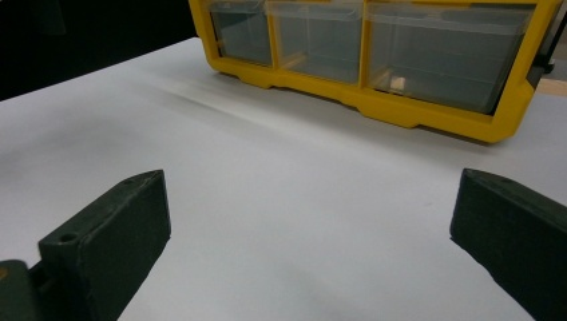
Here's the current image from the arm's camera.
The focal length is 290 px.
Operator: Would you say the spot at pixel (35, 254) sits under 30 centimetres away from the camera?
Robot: Yes
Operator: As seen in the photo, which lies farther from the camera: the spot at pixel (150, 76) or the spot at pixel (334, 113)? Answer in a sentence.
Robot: Seen from the camera, of the spot at pixel (150, 76) and the spot at pixel (334, 113) the further one is the spot at pixel (150, 76).
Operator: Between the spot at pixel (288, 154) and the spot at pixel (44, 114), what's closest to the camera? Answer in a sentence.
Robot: Between the spot at pixel (44, 114) and the spot at pixel (288, 154), the nearer to the camera turns out to be the spot at pixel (288, 154).
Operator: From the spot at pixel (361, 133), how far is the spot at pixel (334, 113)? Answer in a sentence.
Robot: The distance of the spot at pixel (361, 133) from the spot at pixel (334, 113) is about 4.9 centimetres.
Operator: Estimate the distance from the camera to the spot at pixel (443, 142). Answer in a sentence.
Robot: The spot at pixel (443, 142) lies at roughly 25.3 centimetres from the camera.
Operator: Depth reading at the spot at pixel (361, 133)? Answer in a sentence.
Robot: The distance from the camera to the spot at pixel (361, 133) is 27.9 centimetres.
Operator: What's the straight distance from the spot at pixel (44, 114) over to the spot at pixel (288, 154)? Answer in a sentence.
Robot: The 3D distance between the spot at pixel (44, 114) and the spot at pixel (288, 154) comes to 36.7 centimetres.
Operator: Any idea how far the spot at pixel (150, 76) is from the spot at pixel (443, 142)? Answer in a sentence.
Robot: From the spot at pixel (150, 76) to the spot at pixel (443, 142) it is 44.2 centimetres.
